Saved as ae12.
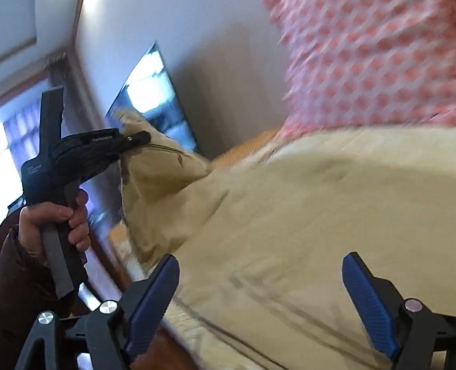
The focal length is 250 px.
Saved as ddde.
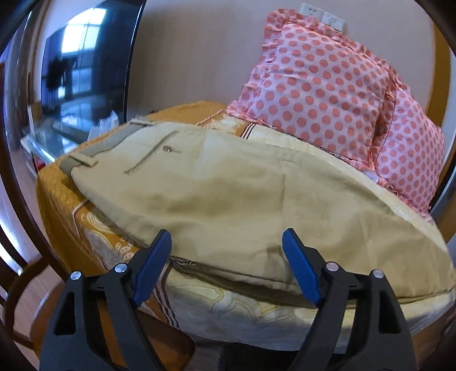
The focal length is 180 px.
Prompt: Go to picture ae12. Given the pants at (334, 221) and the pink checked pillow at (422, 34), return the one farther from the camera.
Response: The pink checked pillow.

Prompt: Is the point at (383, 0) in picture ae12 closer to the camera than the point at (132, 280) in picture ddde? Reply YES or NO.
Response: NO.

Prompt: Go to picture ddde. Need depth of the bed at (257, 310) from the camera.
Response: About 4.1 inches.

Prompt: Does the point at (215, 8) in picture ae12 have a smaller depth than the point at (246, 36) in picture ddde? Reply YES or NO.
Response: NO.

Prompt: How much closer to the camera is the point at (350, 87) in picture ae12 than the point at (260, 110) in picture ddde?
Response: 3.4 inches.

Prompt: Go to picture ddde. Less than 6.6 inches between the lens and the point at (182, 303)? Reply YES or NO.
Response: YES.

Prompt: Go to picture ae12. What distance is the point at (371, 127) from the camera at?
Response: About 15.6 inches.

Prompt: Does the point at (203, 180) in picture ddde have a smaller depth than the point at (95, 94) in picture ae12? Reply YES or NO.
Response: YES.

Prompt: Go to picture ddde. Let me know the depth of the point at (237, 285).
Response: About 4.4 inches.

